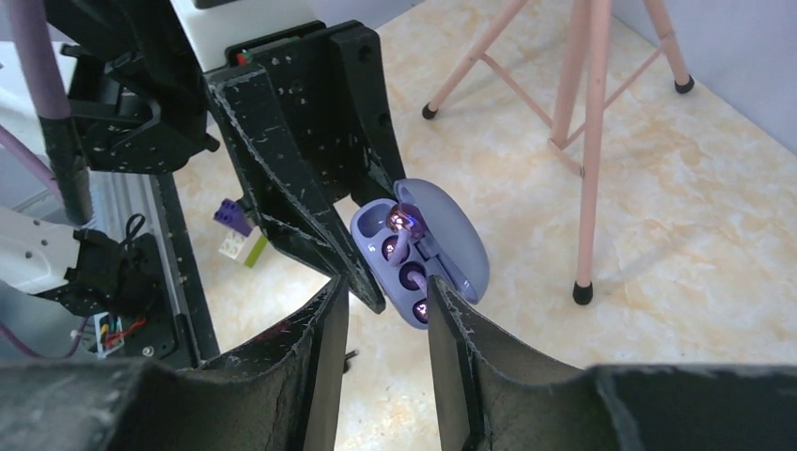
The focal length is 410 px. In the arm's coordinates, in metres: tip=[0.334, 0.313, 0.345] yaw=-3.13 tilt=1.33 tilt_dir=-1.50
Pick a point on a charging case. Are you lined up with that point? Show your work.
Charging case: pixel (449, 254)
Going straight down, the gripper lands at: (403, 306)
Offset right in the image: about 0.022 m
Offset up in the image: about 0.016 m
Image right, in the arm's axes = (cos(yaw), sin(yaw)) = (cos(-3.13), sin(-3.13)) = (-1.000, -0.012)
Image up, in the arm's axes = (-sin(yaw), cos(yaw)) = (0.012, -1.000)
Move = offset right * image right + offset up * image up = 0.022 * (-1.000, -0.012) + 0.016 * (0.012, -1.000) = (-0.022, -0.016) m
Goal = tip + move = (0.334, 0.313) + (-0.022, -0.016) = (0.312, 0.297) m
Length of the move = sqrt((-0.022)^2 + (-0.016)^2) = 0.027 m
Lined up (within 0.02 m)? 0.027 >= 0.02, so no
